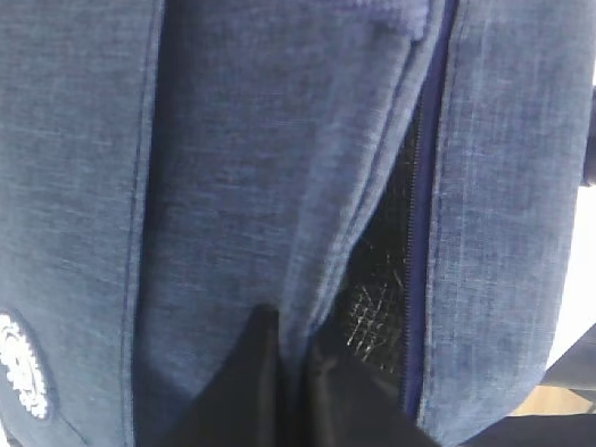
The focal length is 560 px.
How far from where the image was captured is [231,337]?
0.377 feet

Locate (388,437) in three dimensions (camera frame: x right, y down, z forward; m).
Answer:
(0.011, 0.027, 0.074)

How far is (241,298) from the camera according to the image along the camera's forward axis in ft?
0.367

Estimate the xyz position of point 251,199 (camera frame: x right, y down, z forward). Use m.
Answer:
(-0.009, -0.005, 0.106)

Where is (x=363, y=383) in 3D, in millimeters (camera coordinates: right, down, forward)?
(10, 24, 87)

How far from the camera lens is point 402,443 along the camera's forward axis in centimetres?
7.2

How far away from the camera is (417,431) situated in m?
0.075

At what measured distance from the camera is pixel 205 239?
11.4 centimetres

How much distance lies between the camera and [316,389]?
8.6cm

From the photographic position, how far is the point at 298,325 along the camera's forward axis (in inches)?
4.13

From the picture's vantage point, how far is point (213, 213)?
11.1 cm

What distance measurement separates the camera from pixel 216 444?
71mm
